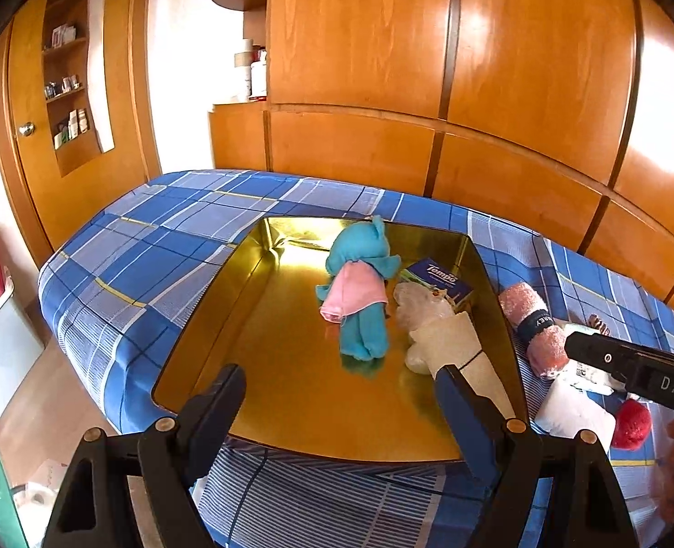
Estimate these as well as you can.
What's farther from the viewpoint: the wooden wardrobe wall @ (434, 84) or the pink dress @ (361, 295)? the wooden wardrobe wall
Farther one, the blue Tempo tissue pack @ (438, 279) or the gold tray @ (296, 404)? the blue Tempo tissue pack
Need depth of the spot at (344, 473) from the camera. Measure in cm. Round it. 17 cm
Give the depth of the spot at (147, 293) relative to the camera. Measure in cm. Round it. 30 cm
Is the spot at (209, 450) at a shallower depth than the spot at (236, 423)? Return a boolean. true
Is the spot at (473, 405) less than 5.7 cm from the camera? Return a boolean. false
What's the depth of the spot at (205, 344) in this frame, in cm? Round it. 24 cm
